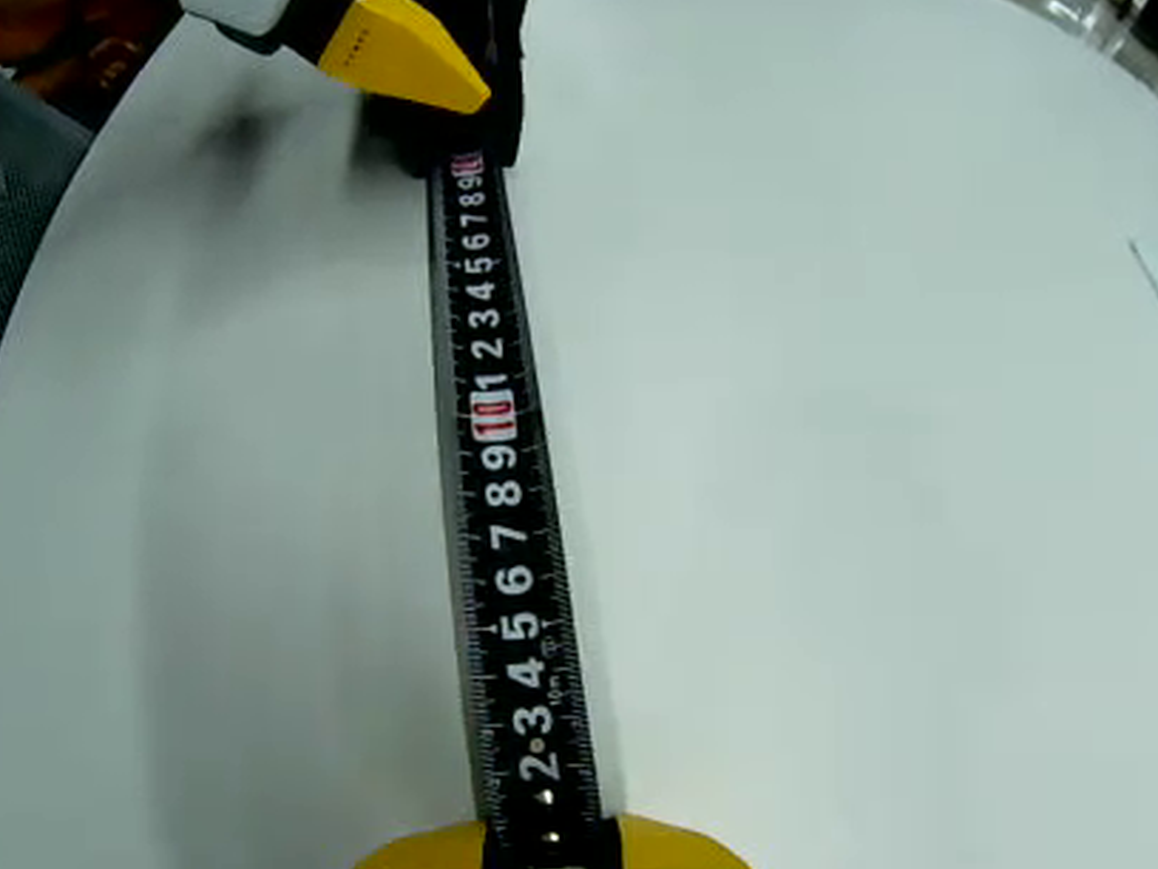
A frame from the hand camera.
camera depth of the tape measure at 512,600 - 12 cm.
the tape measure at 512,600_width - 2 cm.
